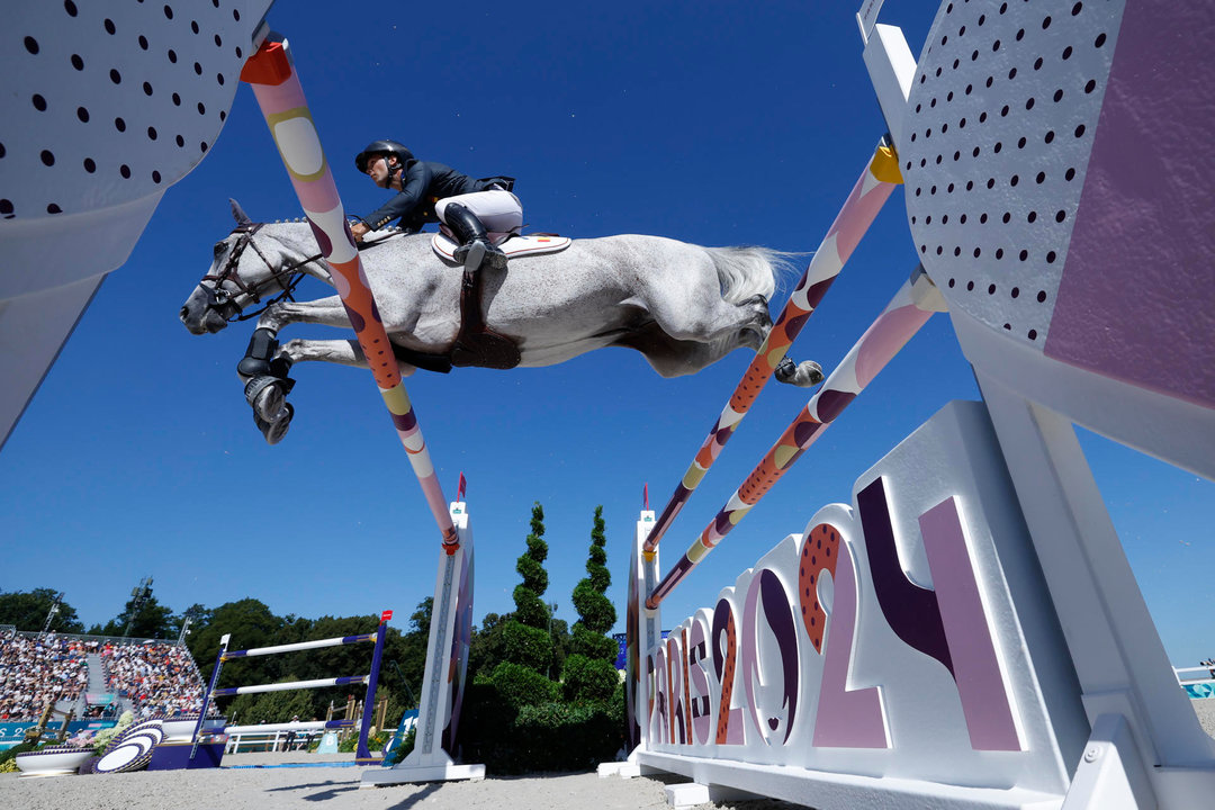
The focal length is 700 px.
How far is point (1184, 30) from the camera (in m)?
0.771
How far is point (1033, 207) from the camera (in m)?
0.882
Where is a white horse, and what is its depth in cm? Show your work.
Position in the image: (515, 304)
Endpoints: (185, 304), (763, 304)
Size in the image = 763 - 185 = 578 px
Physical size ≈ 219.0 cm
Distance from the camera = focal length × physical size / size in the image = 700 × 219.0 / 578 = 265.2 cm
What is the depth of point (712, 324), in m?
2.756
